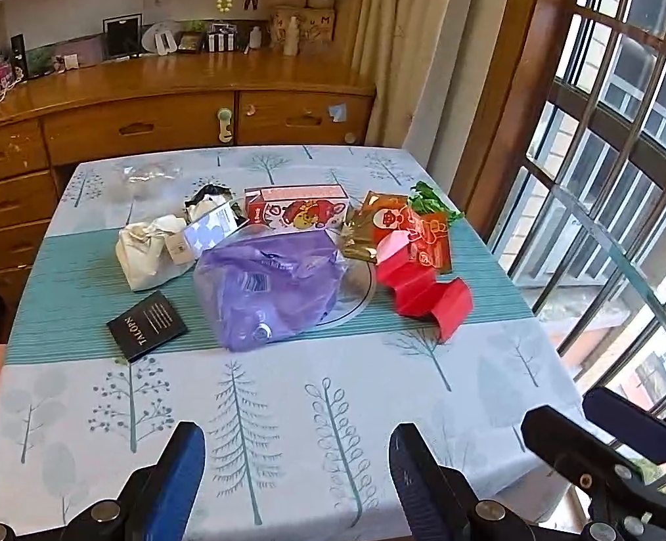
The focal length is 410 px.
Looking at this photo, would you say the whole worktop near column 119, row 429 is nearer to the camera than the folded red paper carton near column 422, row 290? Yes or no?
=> Yes.
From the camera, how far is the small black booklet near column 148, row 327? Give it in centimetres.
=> 39.3 centimetres.
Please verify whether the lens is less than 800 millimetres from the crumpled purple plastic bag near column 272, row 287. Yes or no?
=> Yes.
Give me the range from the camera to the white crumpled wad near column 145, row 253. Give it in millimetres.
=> 422 millimetres.
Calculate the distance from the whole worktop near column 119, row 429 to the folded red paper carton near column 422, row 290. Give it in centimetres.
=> 36.9 centimetres.
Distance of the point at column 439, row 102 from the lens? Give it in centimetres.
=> 90.6 centimetres.
